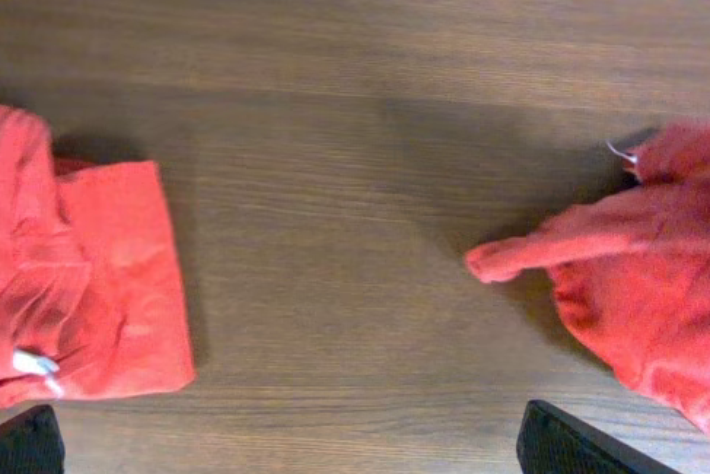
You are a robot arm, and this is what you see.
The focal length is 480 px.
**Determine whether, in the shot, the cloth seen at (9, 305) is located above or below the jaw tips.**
above

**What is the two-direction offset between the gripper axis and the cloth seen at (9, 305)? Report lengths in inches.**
7.7 in left, then 3.8 in down

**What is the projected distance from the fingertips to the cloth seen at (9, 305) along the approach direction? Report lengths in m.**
0.207 m

